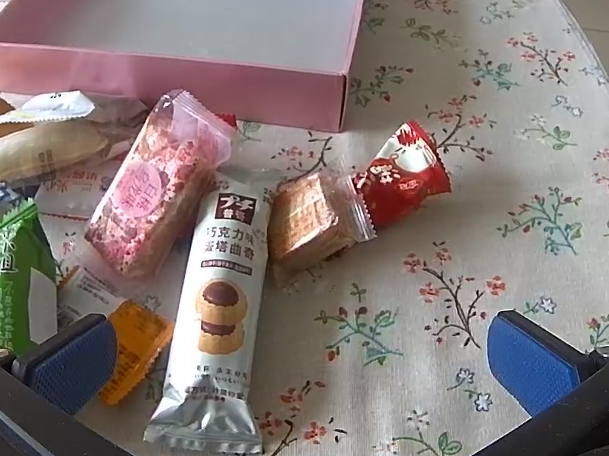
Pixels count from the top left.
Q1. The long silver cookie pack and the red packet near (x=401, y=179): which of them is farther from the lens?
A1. The red packet, it's more distant.

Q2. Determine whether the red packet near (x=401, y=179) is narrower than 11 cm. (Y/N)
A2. Y.

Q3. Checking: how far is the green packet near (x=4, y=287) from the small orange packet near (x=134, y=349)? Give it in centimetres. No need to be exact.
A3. I'd say 6 cm.

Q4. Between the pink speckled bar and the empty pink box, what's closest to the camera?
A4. The pink speckled bar sits closer.

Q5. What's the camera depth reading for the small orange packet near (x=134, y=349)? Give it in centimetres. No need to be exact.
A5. About 24 cm from the camera.

